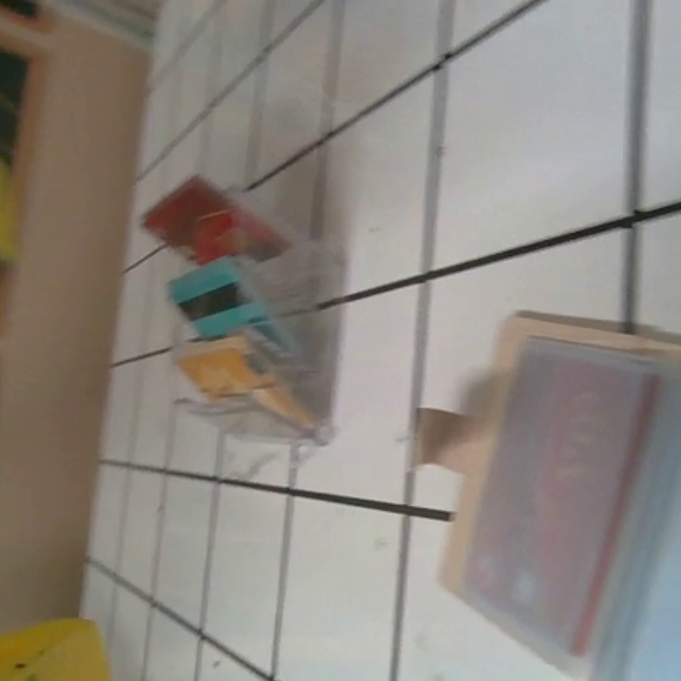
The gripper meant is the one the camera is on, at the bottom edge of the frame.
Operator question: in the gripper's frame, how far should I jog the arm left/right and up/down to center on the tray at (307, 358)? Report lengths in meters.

You'd move 0.041 meters left and 0.055 meters down.

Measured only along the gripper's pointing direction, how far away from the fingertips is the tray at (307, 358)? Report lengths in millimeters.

Around 241 millimeters to go.

